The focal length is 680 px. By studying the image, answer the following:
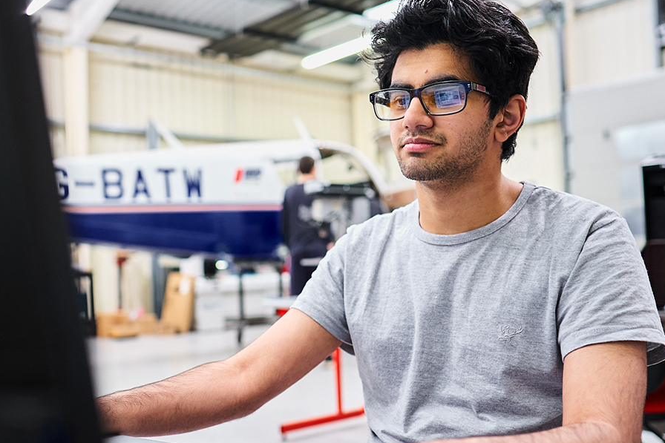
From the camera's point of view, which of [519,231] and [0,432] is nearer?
[0,432]

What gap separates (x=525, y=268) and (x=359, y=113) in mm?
11637

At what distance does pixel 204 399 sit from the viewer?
958 millimetres

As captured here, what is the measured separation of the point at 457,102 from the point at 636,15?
8.74m

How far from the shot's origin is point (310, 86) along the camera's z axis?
1204cm

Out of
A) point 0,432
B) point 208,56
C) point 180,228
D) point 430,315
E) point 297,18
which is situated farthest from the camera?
point 208,56

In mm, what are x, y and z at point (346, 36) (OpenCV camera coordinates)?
(202, -2966, 10933)

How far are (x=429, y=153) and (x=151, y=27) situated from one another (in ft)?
29.9

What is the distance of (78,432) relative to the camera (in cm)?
22

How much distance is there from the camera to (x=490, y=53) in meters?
1.22

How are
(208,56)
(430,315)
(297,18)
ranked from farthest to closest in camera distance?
(208,56) → (297,18) → (430,315)

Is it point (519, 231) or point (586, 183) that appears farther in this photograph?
point (586, 183)

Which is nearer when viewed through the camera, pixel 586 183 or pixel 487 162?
pixel 487 162

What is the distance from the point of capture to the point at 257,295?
9080 mm

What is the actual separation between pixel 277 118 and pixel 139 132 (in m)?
2.65

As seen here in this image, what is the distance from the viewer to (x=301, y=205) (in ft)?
18.6

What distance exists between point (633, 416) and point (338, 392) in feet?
9.92

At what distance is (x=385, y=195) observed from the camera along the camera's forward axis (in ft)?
23.5

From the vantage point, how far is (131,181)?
597cm

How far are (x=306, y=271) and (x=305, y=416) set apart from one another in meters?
1.32

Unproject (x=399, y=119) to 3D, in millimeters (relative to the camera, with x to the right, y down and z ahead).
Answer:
(117, -181, 1219)

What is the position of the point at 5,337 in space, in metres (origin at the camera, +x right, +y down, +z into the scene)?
(-0.12, 0.04, 0.24)

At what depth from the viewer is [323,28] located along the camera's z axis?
8882 mm
